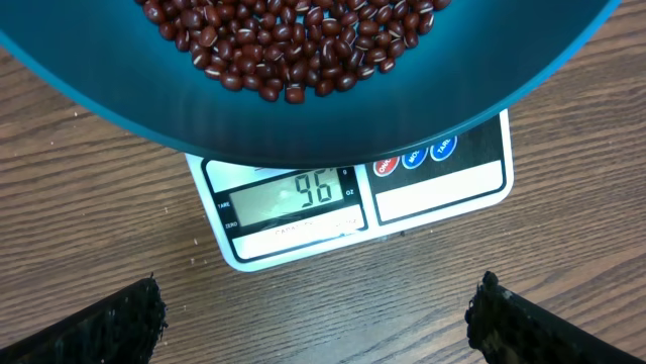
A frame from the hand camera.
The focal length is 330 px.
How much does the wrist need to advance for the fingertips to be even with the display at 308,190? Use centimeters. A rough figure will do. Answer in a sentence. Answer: Measured along the approach axis, the fingertips are short of the display at 308,190 by 7 cm.
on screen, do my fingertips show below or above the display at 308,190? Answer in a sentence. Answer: In the 2D image, the fingertips are below the display at 308,190.
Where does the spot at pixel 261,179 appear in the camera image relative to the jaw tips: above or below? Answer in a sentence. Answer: The spot at pixel 261,179 appears above the jaw tips in the camera image.
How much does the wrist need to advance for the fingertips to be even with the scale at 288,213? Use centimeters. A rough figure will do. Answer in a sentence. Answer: Measured along the approach axis, the fingertips are short of the scale at 288,213 by 7 cm.
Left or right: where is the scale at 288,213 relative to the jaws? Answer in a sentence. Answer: Horizontally, the scale at 288,213 is offset from the gripper to the left.
